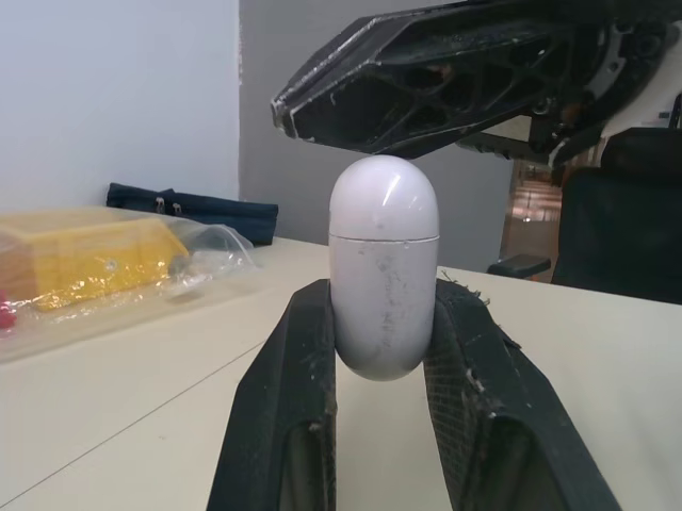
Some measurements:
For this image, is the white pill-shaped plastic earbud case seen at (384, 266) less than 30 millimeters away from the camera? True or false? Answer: false
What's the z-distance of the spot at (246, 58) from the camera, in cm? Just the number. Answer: 84.7
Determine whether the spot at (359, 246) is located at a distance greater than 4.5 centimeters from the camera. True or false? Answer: true
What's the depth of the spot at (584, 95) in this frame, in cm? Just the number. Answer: 10.8
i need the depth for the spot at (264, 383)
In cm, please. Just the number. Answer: 6.5
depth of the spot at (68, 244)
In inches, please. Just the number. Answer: 15.5
